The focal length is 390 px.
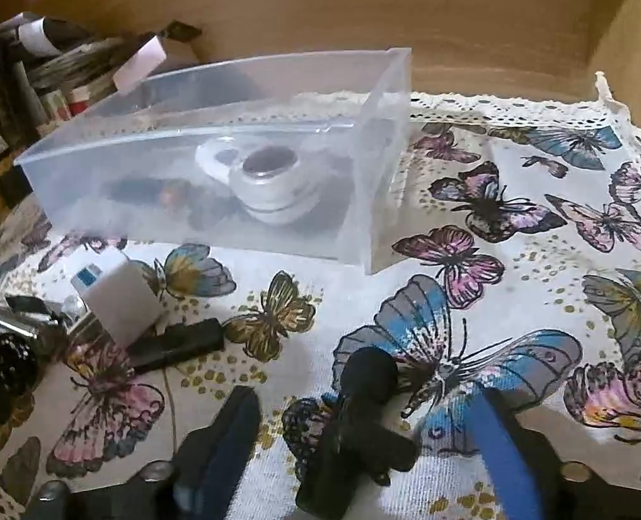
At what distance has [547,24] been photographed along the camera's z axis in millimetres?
294

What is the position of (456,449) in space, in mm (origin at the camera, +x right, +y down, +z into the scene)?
(42, 60, 107)

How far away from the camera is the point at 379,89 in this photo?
0.17 metres

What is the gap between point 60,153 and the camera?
0.19 metres

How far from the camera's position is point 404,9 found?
0.33 m

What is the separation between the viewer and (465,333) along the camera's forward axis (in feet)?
0.48

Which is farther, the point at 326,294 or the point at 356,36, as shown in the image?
the point at 356,36

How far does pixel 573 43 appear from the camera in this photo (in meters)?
0.29

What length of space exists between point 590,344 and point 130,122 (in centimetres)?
38.9

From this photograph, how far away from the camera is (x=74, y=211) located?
230mm

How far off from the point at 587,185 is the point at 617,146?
7.4 centimetres

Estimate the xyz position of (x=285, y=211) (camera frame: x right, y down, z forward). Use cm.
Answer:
(-1.6, -2.2, 17.8)

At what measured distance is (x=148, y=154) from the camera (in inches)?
6.92

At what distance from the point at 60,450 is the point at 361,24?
1.378 ft

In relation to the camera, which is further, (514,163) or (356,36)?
(356,36)

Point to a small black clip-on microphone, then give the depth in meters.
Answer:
(355, 436), 0.103 meters

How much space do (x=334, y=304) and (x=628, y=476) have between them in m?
0.14

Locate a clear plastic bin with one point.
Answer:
(374, 177)

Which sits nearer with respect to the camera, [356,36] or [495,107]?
[495,107]
